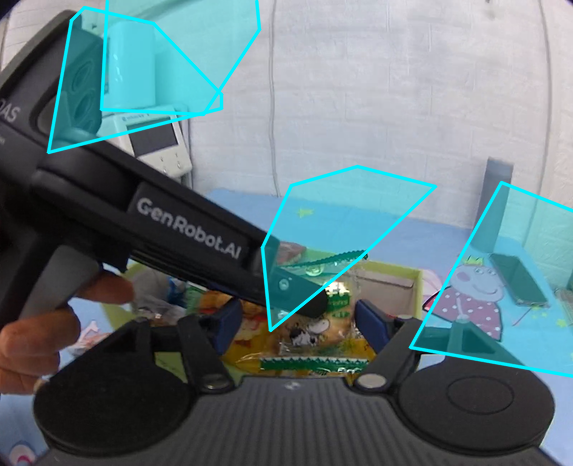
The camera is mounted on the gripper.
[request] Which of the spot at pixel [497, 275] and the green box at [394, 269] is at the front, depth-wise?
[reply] The green box at [394, 269].
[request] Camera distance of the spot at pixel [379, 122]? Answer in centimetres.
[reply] 53.8 centimeters.
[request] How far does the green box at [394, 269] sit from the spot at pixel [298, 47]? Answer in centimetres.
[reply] 56.7 centimeters.
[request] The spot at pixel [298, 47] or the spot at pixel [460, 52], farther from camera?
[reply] The spot at pixel [298, 47].
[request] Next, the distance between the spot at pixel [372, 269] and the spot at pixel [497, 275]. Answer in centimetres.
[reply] 31.3 centimeters.
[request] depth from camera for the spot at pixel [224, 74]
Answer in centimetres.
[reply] 62.6 centimeters.
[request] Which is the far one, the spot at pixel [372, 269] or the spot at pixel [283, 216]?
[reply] The spot at pixel [283, 216].
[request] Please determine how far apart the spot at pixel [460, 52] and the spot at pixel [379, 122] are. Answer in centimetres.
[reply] 26.5 centimeters.
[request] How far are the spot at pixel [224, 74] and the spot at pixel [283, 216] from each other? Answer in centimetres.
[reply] 44.4 centimeters.
